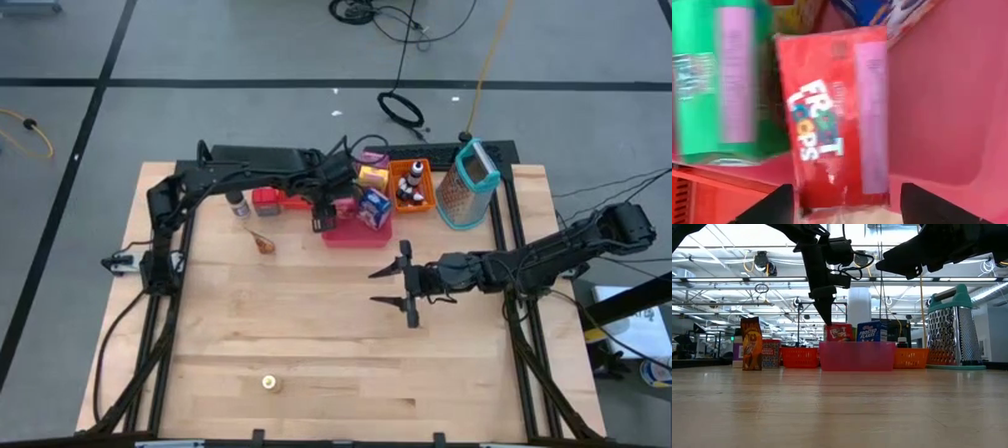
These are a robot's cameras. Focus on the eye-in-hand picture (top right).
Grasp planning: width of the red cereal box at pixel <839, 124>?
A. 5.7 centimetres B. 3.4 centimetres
B.
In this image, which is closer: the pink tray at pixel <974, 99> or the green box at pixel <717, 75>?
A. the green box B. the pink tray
A.
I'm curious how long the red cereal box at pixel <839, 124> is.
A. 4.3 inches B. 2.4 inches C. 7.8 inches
B.
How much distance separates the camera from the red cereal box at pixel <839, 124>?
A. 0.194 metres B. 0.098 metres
B.
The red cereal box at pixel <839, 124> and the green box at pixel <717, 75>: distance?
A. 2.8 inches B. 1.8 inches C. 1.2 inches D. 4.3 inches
B.
